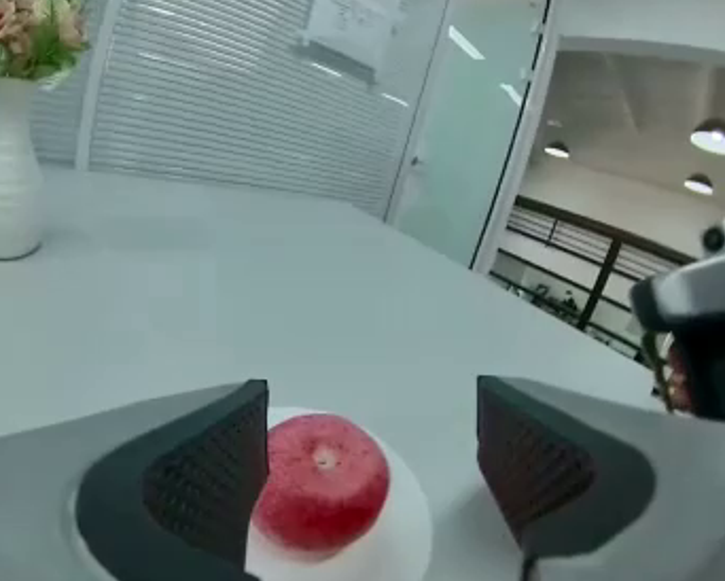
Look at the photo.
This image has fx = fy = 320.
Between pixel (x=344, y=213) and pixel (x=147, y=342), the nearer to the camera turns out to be pixel (x=147, y=342).
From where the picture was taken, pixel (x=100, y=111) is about 60.3 centimeters away.
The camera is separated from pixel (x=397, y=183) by 129.6 centimeters.
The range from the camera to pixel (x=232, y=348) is 30.1 centimeters.
